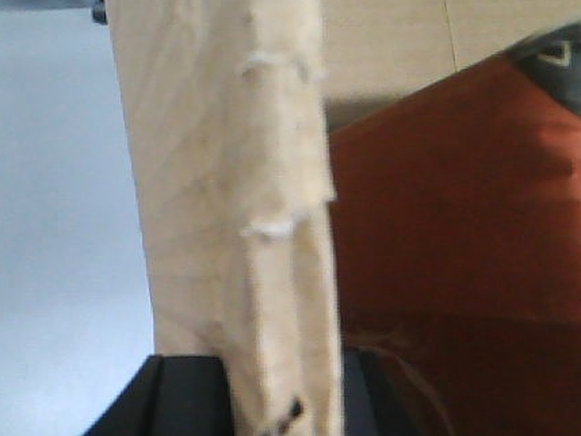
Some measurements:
Looking at this photo, is pixel [394, 33] or the brown cardboard box at [225, 153] farther from where the picture was taken?
Answer:
pixel [394, 33]
What depth does the camera see pixel [304, 382] at?
Answer:
3.4 inches
Depth-wise, which is further back, the flat red-brown pack at [467, 262] or pixel [285, 119]?
Answer:
the flat red-brown pack at [467, 262]
depth of pixel [30, 109]
Answer:
53.2 inches
whether pixel [217, 179] is farther from the viewer than pixel [505, 340]
Answer:
no
